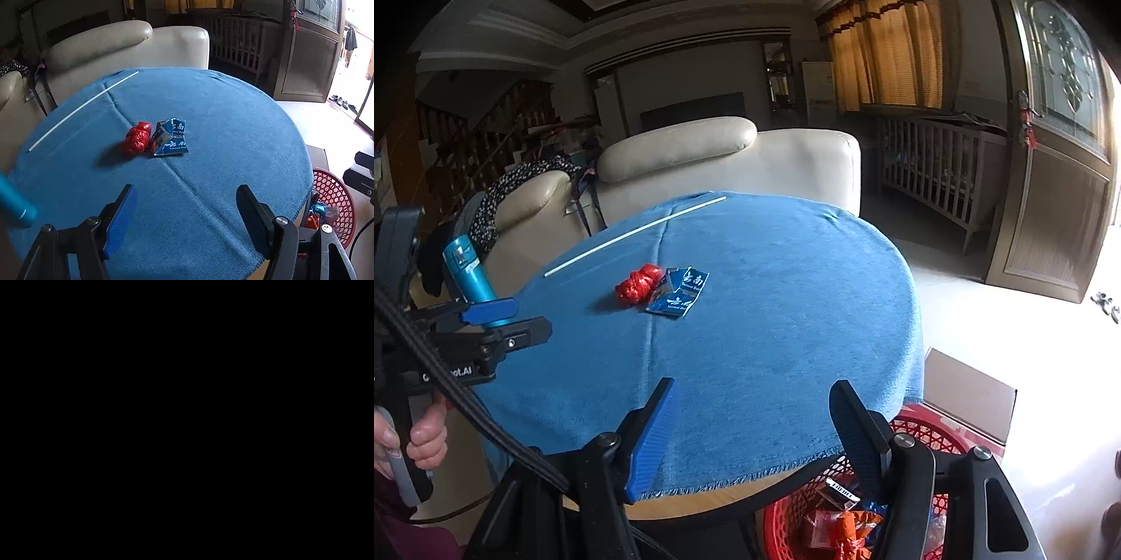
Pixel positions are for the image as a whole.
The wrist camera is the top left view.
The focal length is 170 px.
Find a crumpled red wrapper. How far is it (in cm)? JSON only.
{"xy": [137, 138], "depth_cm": 32.4}
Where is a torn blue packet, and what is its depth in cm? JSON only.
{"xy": [170, 138], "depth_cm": 35.0}
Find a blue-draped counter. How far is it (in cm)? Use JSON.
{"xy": [213, 125], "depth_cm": 40.8}
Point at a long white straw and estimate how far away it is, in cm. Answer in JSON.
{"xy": [80, 107], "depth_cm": 51.8}
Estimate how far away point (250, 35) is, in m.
1.572
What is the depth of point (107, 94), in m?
0.572
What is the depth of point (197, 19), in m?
2.104
